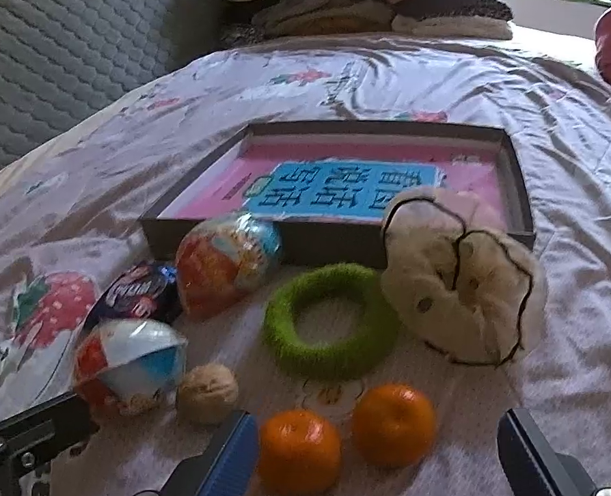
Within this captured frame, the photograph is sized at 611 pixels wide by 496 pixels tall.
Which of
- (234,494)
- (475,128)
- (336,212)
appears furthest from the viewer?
(475,128)

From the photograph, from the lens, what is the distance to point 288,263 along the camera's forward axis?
0.301m

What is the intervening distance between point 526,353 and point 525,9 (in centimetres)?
295.6

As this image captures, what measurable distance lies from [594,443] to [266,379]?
0.175 metres

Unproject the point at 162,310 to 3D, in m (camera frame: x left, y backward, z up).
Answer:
(0.094, -0.259, -0.038)

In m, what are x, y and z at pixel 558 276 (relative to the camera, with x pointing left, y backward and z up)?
(-0.167, -0.243, -0.015)

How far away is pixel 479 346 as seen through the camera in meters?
0.192

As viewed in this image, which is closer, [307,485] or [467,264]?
[307,485]

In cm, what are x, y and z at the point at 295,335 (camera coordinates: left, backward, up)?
(0.6, -22.7, -4.7)

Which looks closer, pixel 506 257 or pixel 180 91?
pixel 506 257

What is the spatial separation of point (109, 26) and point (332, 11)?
2.356ft

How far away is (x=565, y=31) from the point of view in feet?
7.179

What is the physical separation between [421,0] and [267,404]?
1301 millimetres

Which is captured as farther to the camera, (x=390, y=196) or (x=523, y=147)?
(x=523, y=147)

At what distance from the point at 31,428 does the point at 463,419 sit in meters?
0.186

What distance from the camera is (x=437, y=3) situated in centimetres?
111.0

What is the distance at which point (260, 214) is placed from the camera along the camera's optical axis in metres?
0.362

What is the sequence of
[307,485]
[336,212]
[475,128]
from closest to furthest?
1. [307,485]
2. [336,212]
3. [475,128]

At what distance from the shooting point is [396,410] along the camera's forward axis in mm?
168

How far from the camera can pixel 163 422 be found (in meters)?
0.207

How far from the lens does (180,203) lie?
38.5cm

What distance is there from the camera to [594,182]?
0.334 m

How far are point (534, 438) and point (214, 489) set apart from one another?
0.250 feet
